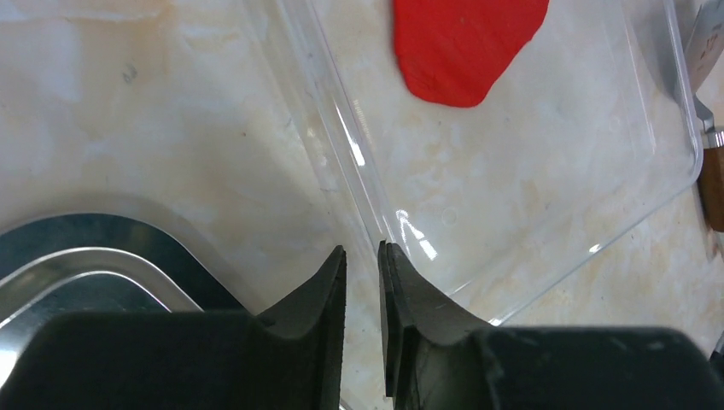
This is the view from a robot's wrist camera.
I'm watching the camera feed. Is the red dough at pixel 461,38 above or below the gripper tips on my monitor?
above

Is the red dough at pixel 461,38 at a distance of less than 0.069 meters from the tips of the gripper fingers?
no

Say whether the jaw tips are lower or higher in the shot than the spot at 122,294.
higher

